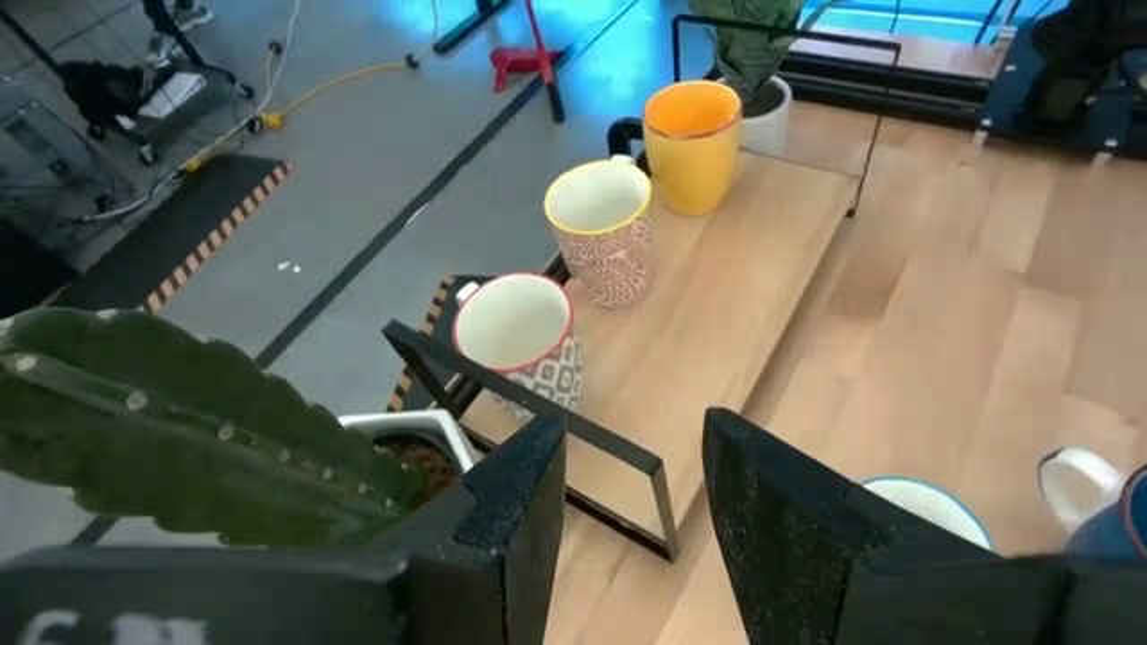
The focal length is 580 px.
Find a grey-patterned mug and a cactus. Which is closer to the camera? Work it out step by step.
Grey-patterned mug: pixel (515, 337), depth ≈ 41.8 cm
Cactus: pixel (149, 421), depth ≈ 19.1 cm
Comparison: 19.1 < 41.8
Closer: cactus
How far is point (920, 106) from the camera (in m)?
0.665
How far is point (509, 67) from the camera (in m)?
2.697
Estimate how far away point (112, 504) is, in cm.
19.9
